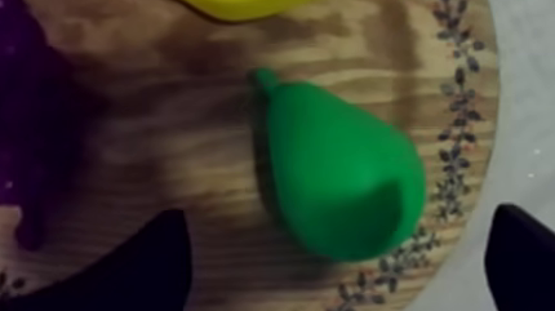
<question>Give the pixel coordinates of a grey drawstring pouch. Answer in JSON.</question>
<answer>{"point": null}</answer>
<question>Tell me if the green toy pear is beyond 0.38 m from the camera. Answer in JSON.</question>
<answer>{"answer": false}</answer>
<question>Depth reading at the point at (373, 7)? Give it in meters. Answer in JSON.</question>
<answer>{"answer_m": 0.251}</answer>
